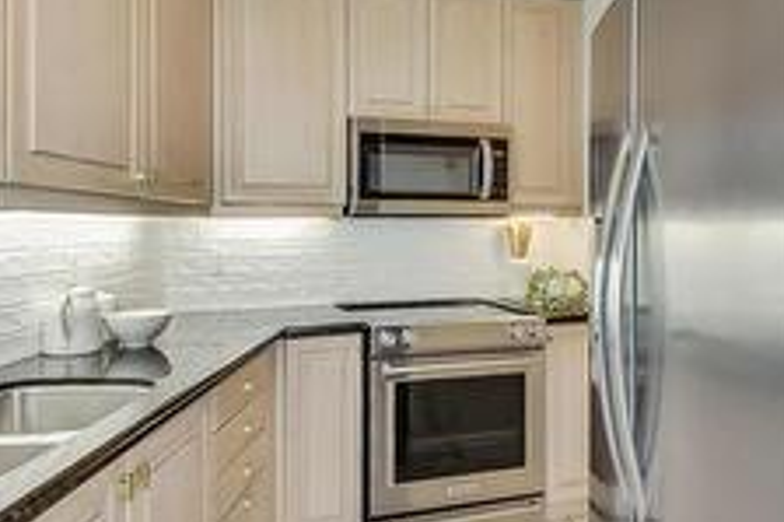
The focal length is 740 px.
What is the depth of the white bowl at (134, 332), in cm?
225.2
